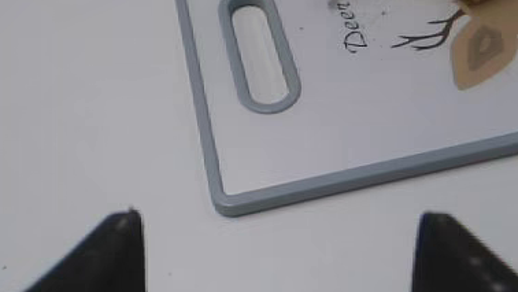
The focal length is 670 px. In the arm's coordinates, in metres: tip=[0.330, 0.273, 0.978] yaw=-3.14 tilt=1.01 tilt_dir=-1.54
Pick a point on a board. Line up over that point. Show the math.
Board: pixel (389, 80)
Spot straight below the gripper: below the picture
Error right in the picture ≈ 0.063 m
Error up in the picture ≈ 0.210 m
Picture right, in the arm's axes = (cos(yaw), sin(yaw)) = (cos(-3.14), sin(-3.14)) = (-1.000, -0.002)
Picture up, in the arm's axes = (-sin(yaw), cos(yaw)) = (0.002, -1.000)
Move = error right × picture right + error up × picture up = 0.063 × (-1.000, -0.002) + 0.210 × (0.002, -1.000) = (-0.063, -0.210) m
New position = tip + move = (0.330, 0.273) + (-0.063, -0.210) = (0.267, 0.063) m
Distance to move = √((-0.063)² + (-0.210)²) = 0.219 m
Lined up before moving (within 0.02 m)? 0.219 ≥ 0.02, so no
